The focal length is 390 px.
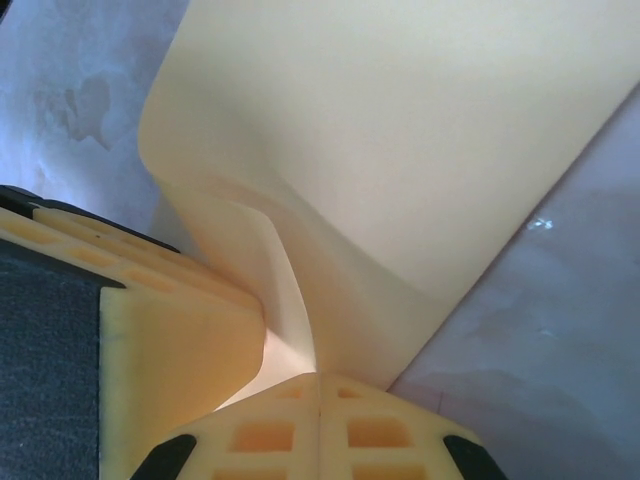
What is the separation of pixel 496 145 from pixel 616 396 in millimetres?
45

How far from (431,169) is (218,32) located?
2.81 inches

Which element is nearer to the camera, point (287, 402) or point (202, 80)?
point (287, 402)

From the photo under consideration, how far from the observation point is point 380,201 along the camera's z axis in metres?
0.082

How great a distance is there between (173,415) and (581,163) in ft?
0.286

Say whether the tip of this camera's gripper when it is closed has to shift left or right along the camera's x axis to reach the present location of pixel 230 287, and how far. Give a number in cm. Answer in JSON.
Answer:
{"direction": "left", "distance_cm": 2.4}

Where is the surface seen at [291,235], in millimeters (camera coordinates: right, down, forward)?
(-7, -2, 96)

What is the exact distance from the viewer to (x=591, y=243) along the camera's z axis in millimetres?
63

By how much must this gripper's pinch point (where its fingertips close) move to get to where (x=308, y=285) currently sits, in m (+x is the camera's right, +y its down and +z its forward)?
(-0.003, -0.025, 0.002)

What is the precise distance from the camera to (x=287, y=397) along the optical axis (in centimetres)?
7.7

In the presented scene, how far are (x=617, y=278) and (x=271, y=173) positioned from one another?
0.242ft

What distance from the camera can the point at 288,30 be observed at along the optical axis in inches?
3.62

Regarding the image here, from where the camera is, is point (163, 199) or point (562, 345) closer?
point (562, 345)

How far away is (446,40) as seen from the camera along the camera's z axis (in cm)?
7.2

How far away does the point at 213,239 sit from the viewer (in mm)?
114

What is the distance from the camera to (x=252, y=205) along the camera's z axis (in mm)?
103

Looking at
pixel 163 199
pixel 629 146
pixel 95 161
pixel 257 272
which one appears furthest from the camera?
pixel 95 161

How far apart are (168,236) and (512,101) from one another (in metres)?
0.105

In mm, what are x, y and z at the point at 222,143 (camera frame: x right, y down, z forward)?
(-27, -28, 109)

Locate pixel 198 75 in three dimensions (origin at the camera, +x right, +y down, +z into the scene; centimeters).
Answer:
(-3.5, -4.8, 11.2)

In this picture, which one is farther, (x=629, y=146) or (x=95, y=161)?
(x=95, y=161)

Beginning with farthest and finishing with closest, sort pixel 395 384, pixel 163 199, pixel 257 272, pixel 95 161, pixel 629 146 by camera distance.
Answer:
pixel 95 161, pixel 163 199, pixel 257 272, pixel 395 384, pixel 629 146

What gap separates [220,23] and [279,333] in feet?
0.275

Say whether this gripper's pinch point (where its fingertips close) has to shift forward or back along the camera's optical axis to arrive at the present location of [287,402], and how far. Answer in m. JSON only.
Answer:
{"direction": "back", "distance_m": 0.018}

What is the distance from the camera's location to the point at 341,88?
0.086m

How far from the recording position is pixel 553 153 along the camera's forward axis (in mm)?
65

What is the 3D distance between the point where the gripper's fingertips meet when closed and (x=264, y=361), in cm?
2.1
